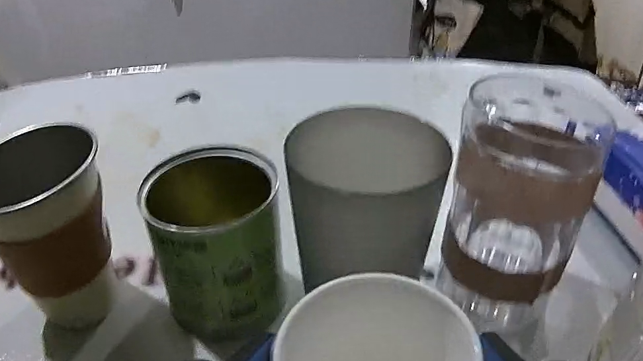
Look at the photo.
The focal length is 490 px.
Tell me how long the green tin is, end to end. A rough figure will do. Use a full sentence.
=> The physical length of the green tin comes to roughly 110 millimeters.
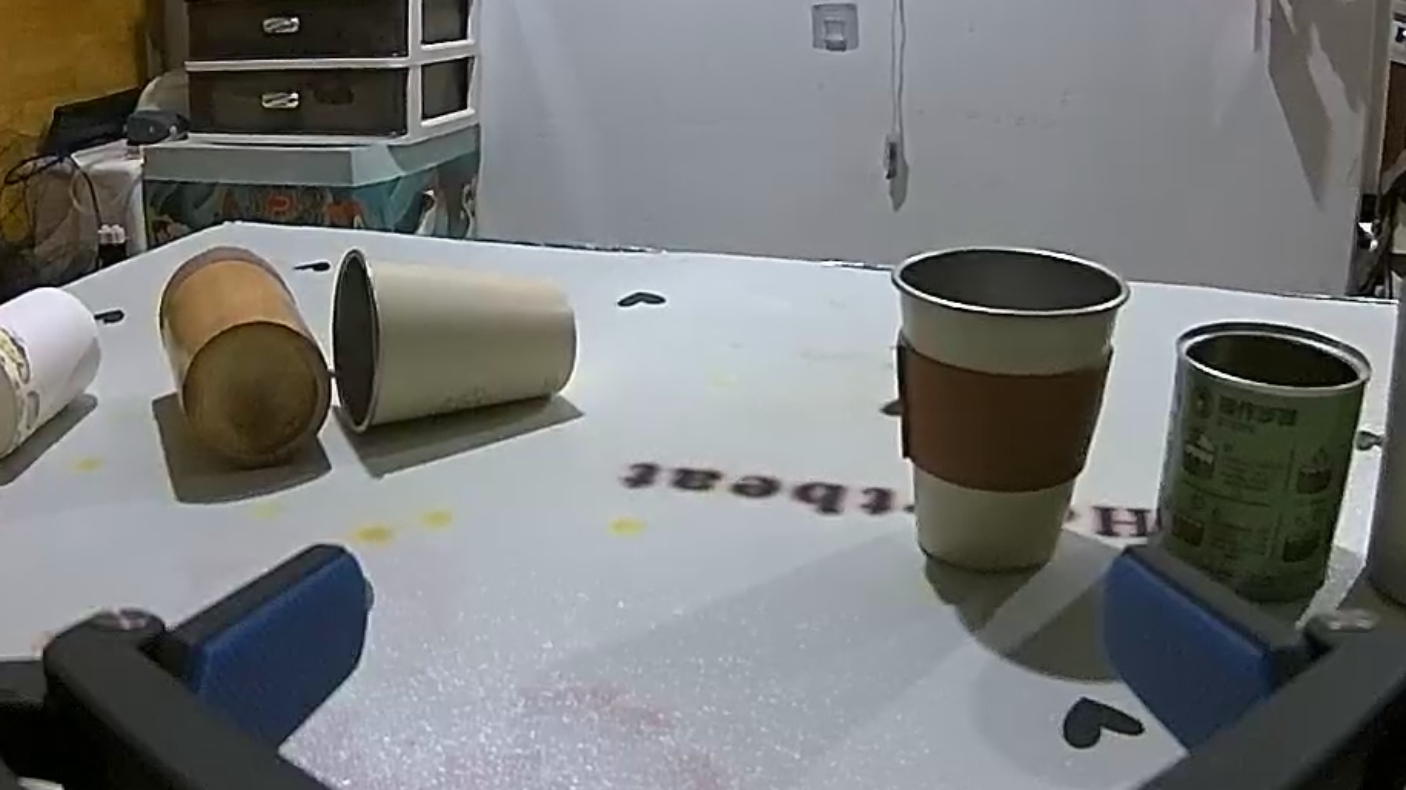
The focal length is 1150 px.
Tell me how long the sleeved metal cup at x=1008, y=428 is, end to end. A rough figure will do. Use a full sentence.
=> The physical length of the sleeved metal cup at x=1008, y=428 comes to roughly 120 millimeters.
